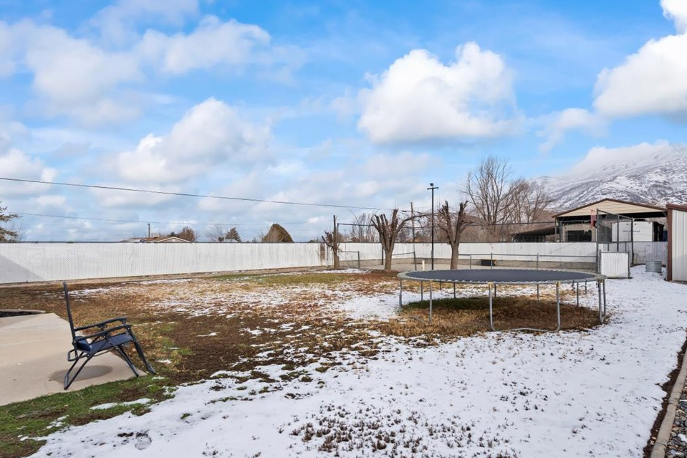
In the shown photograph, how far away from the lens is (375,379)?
4540mm

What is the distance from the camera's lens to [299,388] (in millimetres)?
4339

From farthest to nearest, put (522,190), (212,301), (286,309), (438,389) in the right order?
1. (522,190)
2. (212,301)
3. (286,309)
4. (438,389)

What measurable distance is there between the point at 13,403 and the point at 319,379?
2934 millimetres

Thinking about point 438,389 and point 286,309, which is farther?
point 286,309

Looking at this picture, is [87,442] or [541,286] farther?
[541,286]

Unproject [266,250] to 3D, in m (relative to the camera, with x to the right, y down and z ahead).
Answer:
(-4.74, 1.38, 26.23)

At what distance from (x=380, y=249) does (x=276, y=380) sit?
2481cm

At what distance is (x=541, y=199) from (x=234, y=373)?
163 ft

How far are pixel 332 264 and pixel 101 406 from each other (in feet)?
79.8

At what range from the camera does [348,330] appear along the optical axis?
721 centimetres

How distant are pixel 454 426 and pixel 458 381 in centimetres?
115

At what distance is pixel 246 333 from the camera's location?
23.4 feet

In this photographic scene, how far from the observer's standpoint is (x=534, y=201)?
152 ft

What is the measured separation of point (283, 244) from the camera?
88.6 ft

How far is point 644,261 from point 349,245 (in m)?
16.9

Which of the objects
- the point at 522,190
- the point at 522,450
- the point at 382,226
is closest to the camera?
the point at 522,450

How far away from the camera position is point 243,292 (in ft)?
44.7

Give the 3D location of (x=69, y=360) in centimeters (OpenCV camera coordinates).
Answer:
(-304, 147, 472)

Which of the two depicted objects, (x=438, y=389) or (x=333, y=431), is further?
(x=438, y=389)

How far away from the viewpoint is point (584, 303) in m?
9.95

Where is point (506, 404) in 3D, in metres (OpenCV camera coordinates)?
(1.51, 1.62, 3.75)

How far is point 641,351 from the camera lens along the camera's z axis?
219 inches
